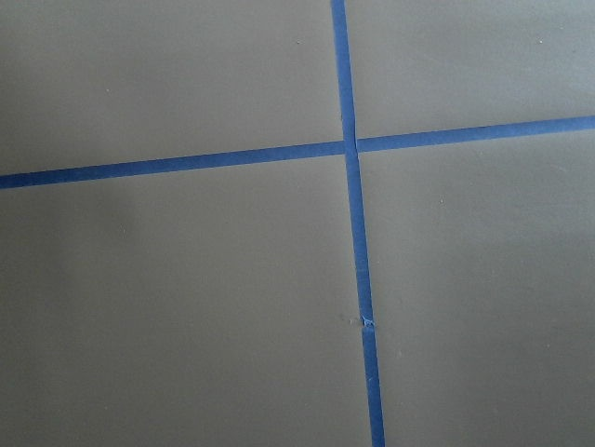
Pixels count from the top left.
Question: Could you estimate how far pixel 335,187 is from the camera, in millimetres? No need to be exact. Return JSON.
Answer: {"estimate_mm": 323}

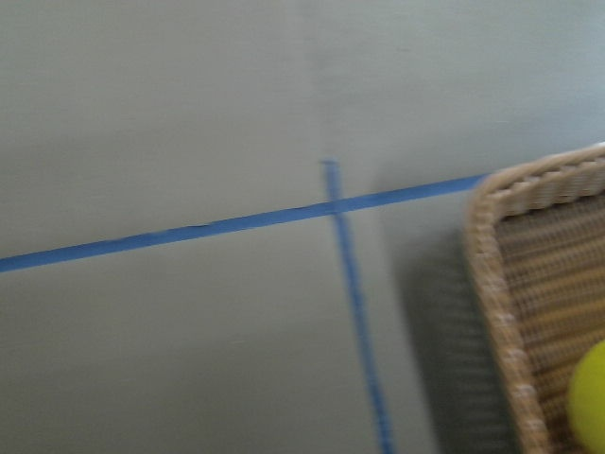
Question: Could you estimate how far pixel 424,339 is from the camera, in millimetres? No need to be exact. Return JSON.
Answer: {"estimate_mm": 329}

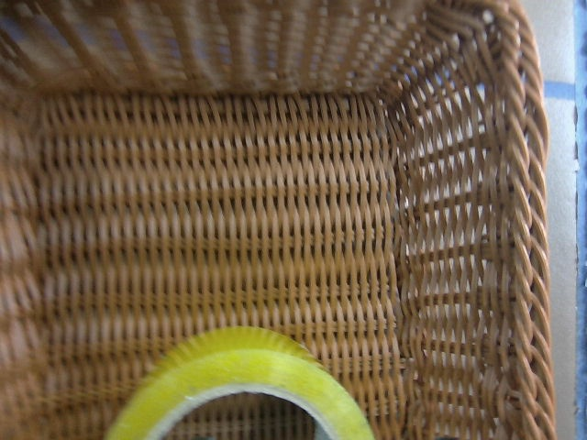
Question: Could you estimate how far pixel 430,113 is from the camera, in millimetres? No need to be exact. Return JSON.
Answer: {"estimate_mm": 204}

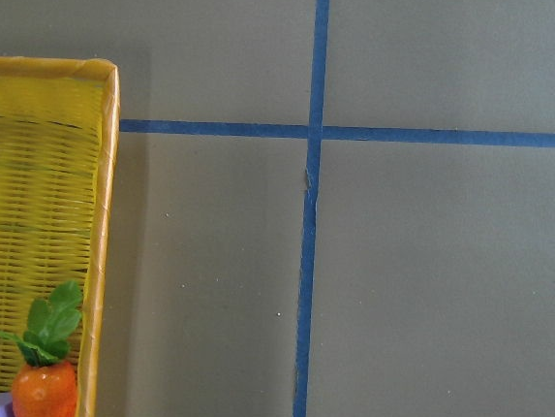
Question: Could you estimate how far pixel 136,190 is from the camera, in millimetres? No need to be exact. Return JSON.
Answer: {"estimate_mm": 355}

